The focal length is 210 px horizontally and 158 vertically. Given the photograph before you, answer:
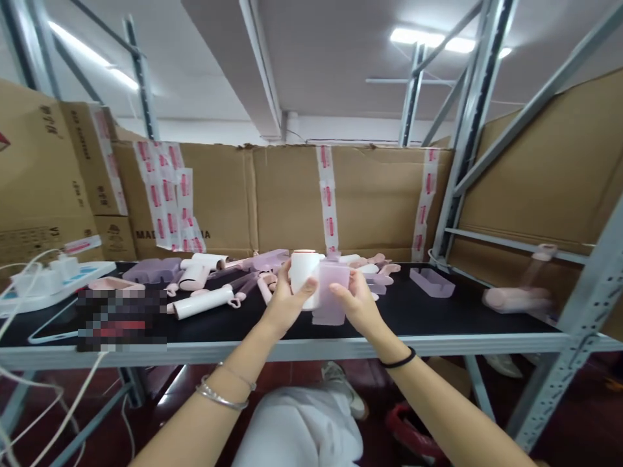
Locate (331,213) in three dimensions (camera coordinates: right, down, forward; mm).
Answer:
(65, -84, 661)

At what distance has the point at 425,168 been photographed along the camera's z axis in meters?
0.64

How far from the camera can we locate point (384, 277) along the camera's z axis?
1.646 ft

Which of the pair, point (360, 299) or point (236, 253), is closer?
point (360, 299)

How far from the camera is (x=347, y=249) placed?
708 millimetres

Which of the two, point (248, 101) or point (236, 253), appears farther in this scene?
point (248, 101)

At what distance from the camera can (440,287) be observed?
0.48 meters

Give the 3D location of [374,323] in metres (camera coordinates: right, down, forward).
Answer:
(0.079, 0.150, 0.262)

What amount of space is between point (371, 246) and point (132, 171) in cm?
78.4

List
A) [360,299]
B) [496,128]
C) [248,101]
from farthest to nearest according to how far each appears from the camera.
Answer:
[248,101], [496,128], [360,299]

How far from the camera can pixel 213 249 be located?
2.176 ft

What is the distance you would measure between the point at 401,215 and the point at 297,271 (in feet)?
1.73

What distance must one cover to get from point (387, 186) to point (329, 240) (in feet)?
0.94

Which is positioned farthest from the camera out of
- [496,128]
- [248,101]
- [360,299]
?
[248,101]

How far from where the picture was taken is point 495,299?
1.431ft

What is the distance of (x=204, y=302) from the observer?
378mm

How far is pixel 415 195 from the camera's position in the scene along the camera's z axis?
669 millimetres

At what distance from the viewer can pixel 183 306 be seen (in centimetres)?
36.2

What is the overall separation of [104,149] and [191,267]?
0.48 m

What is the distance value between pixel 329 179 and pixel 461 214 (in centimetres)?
44.6

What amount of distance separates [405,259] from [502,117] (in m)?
0.58

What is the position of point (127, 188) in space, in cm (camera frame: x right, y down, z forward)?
(-53.3, -17.3, 58.7)
